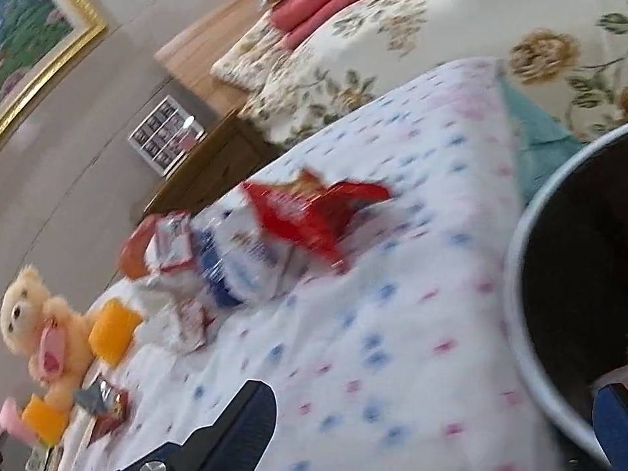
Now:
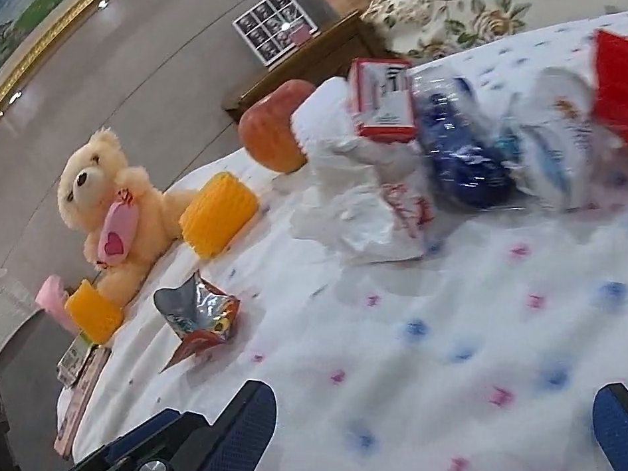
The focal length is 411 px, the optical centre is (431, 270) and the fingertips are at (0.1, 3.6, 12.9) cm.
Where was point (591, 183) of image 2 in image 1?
[283, 278]
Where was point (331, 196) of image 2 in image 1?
[154, 315]
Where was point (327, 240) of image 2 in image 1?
[159, 343]
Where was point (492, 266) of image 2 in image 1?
[232, 345]
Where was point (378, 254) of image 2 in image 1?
[182, 349]
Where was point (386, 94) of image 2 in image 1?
[173, 240]
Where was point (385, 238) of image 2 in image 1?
[178, 339]
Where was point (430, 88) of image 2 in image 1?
[203, 227]
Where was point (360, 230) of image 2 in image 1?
[167, 336]
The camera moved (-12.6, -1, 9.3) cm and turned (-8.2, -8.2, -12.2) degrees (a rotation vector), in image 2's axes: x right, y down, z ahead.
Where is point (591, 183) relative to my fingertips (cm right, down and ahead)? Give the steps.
In image 1: (283, 278)
Lens distortion: too large to triangulate
Depth ≈ 17.6 cm
Right of the camera ≈ 7.4 cm
Down from the camera ≈ -4.0 cm
Offset = (right, down, depth) - fingertips = (7.4, -4.0, 17.6) - (0.1, 3.6, 12.9) = (7.3, -7.6, 4.7) cm
Would closing now pinch that exact spot? no
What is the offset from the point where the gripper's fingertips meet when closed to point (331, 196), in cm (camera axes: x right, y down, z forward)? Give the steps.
In image 1: (154, 315)
Lens distortion: too large to triangulate
Depth ≈ 20.8 cm
Right of the camera = (x - centre x) × depth / focal length = (331 - 431) × 20.8 / 411 = -5.1 cm
Down from the camera = (y - centre y) × depth / focal length = (196 - 270) × 20.8 / 411 = -3.7 cm
Offset = (right, down, depth) - fingertips = (-5.1, -3.7, 20.8) - (0.1, 3.6, 12.9) = (-5.2, -7.3, 7.9) cm
Would closing now pinch that exact spot? no
